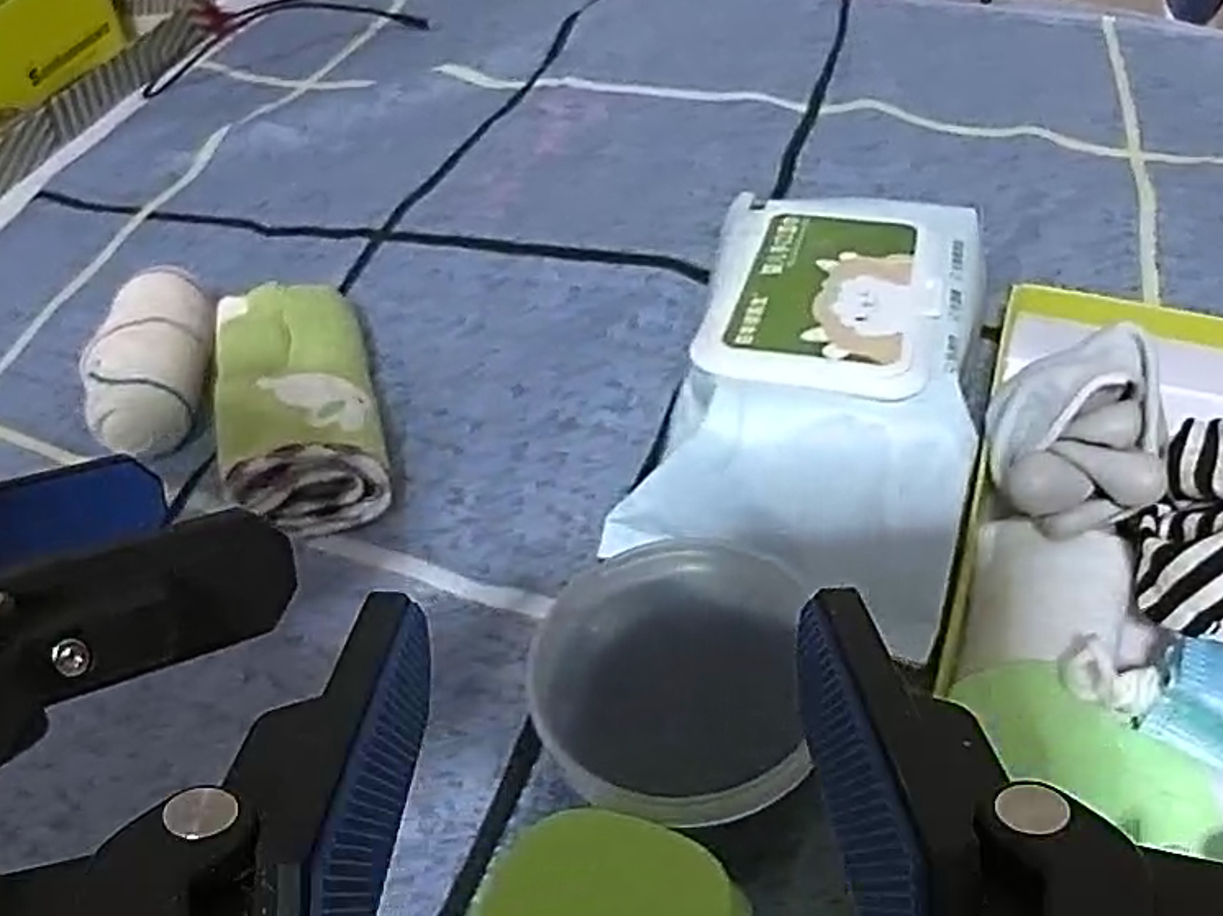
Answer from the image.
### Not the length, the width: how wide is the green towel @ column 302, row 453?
5.7 centimeters

